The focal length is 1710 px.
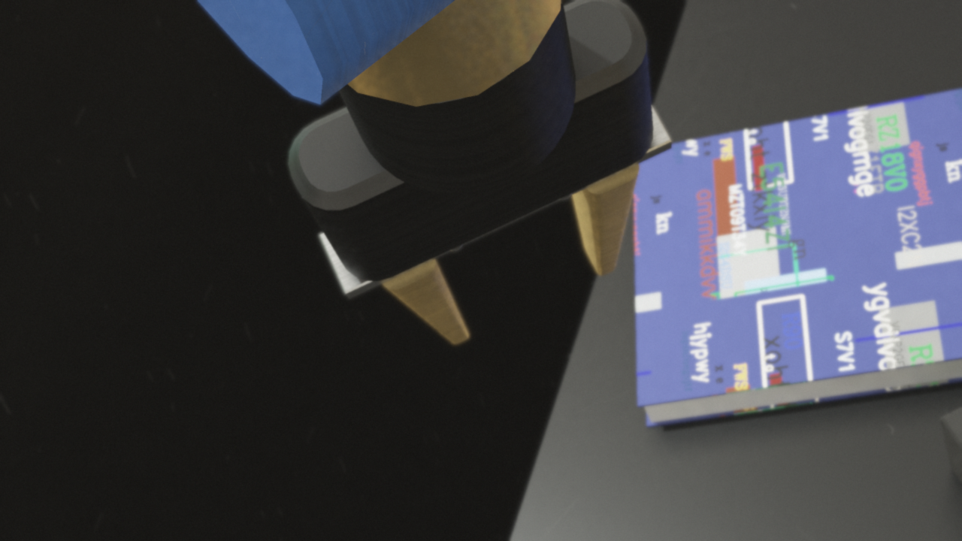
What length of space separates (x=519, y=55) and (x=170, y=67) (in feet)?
2.50

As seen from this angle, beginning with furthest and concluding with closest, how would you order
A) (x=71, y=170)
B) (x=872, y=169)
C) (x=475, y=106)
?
(x=71, y=170)
(x=872, y=169)
(x=475, y=106)

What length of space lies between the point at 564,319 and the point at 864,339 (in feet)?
3.21

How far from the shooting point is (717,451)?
0.73m

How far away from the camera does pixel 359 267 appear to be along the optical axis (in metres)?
0.47

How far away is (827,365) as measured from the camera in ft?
2.34

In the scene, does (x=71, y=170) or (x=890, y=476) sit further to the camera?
(x=71, y=170)

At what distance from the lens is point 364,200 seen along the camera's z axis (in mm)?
424

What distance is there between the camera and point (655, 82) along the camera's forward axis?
1.89m

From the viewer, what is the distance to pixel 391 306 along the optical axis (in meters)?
1.36

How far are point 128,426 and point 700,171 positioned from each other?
0.44 metres

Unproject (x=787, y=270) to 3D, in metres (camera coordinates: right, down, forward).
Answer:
(0.135, 0.000, 0.752)

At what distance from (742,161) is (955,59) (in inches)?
4.66

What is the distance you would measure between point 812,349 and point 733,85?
7.29 inches

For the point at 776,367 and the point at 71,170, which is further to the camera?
the point at 71,170

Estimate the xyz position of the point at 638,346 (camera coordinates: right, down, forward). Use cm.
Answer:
(6.9, 3.3, 75.3)

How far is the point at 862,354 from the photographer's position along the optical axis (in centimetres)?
71.2

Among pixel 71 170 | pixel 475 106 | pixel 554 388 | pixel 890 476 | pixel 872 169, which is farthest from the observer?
pixel 554 388

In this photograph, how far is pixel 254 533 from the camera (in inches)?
47.22

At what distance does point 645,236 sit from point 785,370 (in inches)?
4.15

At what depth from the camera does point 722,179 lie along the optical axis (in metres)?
0.80

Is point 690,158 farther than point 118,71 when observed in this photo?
No

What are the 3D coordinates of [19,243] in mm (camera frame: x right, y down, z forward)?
(-261, -15, 965)
